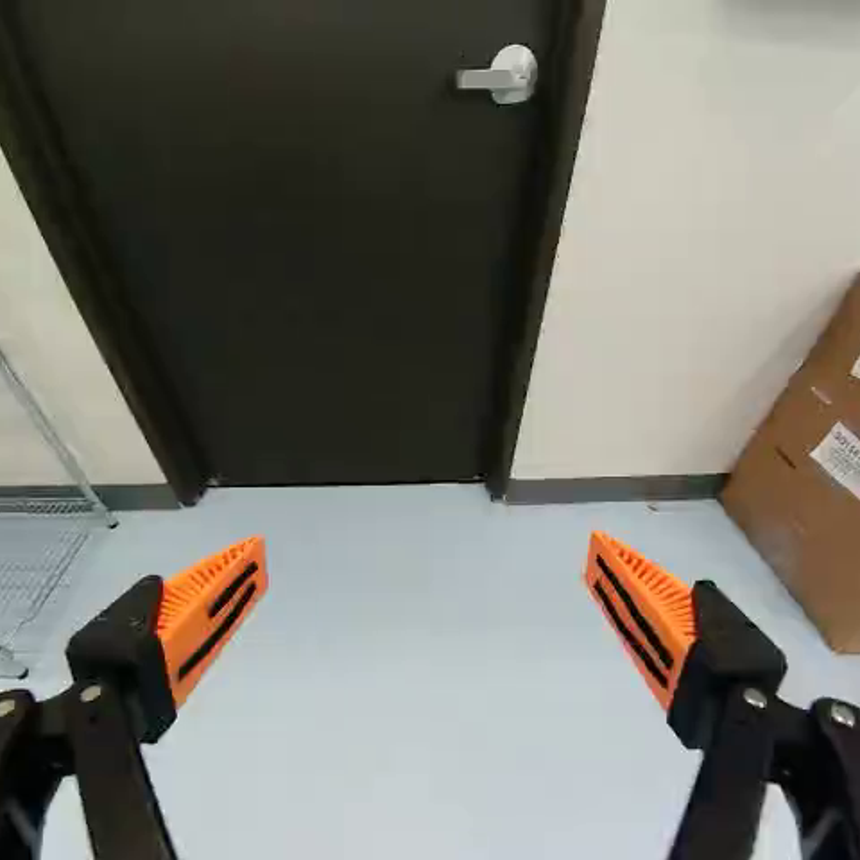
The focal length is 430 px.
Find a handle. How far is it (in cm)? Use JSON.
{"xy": [498, 74], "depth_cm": 67.9}
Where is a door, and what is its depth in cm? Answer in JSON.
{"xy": [310, 269], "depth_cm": 94.8}
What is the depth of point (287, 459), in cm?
128.3
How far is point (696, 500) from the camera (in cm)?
126.2
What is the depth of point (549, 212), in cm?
79.6
